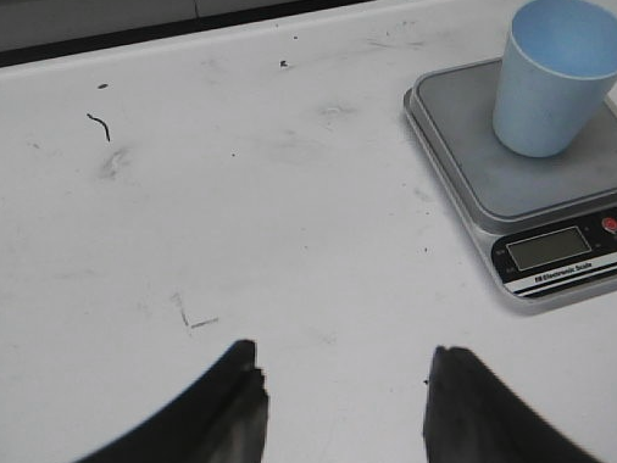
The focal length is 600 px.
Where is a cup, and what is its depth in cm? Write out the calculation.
Position in the image: (570, 49)
Edges: (506, 44), (597, 106)
Span in the image = √((597 - 506)² + (106 - 44)²) = 110 px
Physical span ≈ 6.8 cm
Depth = focal length · physical span / span in the image = 600 · 6.8 / 110 = 37.1 cm
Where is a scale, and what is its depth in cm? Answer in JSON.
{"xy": [567, 227], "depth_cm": 40.6}
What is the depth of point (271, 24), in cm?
53.6
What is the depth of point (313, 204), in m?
0.43
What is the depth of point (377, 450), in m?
0.34
